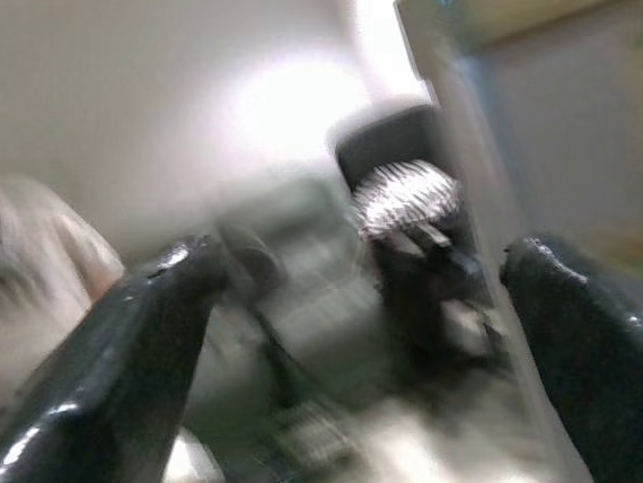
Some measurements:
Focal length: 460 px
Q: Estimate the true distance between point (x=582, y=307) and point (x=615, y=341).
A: approximately 0.8 centimeters
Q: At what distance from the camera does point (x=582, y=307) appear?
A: approximately 7.1 centimeters
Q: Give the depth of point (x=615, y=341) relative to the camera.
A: approximately 6.4 centimeters
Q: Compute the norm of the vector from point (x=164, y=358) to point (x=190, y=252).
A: approximately 2.2 centimeters
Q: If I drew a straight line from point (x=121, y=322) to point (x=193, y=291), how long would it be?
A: approximately 1.8 centimeters
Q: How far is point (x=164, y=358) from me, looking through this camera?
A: approximately 7.3 centimeters
